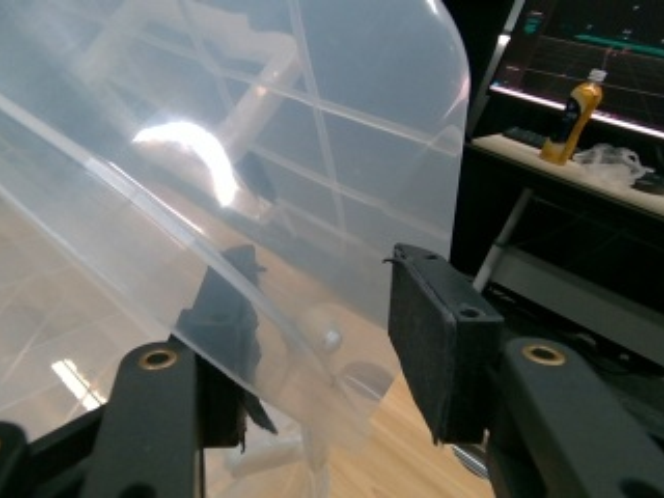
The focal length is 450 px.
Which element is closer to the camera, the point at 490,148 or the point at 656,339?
the point at 490,148

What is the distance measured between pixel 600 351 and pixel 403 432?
1835mm

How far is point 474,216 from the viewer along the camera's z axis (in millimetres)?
1922

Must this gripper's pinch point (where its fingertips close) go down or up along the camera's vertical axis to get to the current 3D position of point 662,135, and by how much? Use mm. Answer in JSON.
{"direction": "up", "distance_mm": 316}

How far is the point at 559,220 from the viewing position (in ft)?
5.741

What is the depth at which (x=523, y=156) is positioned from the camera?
113.6cm

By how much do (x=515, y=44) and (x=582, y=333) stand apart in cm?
118.6

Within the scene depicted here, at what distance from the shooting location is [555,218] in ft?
5.758

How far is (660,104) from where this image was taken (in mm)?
1311

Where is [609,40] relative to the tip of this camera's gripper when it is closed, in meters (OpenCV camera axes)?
(0.769, -0.588, 1.216)

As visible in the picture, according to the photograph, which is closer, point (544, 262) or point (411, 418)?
point (411, 418)

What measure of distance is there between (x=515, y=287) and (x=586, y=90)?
73.4 centimetres

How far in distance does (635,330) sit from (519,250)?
0.410 m

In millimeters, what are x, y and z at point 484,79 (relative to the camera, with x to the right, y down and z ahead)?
(496, -555, 1530)

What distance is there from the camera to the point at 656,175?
4.466 ft

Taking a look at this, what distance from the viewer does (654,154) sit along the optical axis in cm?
135.1

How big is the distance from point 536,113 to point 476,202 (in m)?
0.442

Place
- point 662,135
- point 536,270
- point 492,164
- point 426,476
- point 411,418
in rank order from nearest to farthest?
1. point 426,476
2. point 411,418
3. point 492,164
4. point 662,135
5. point 536,270

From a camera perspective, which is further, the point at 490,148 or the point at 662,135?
the point at 662,135

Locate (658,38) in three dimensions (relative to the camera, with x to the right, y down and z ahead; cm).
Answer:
(85.9, -55.8, 127.8)

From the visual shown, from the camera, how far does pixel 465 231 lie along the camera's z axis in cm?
196.5

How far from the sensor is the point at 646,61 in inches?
51.24

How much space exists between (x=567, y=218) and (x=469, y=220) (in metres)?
0.353

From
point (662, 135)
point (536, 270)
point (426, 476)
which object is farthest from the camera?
point (536, 270)

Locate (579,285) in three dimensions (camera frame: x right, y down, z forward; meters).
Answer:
(0.800, 0.118, 1.544)

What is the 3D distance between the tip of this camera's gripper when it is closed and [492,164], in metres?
1.034
